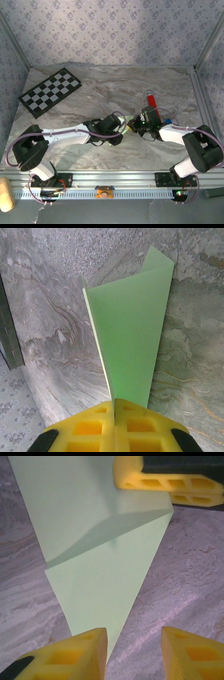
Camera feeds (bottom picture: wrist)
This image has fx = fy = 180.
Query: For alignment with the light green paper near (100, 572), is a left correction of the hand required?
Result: yes
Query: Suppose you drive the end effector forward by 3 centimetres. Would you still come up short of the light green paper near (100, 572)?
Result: yes
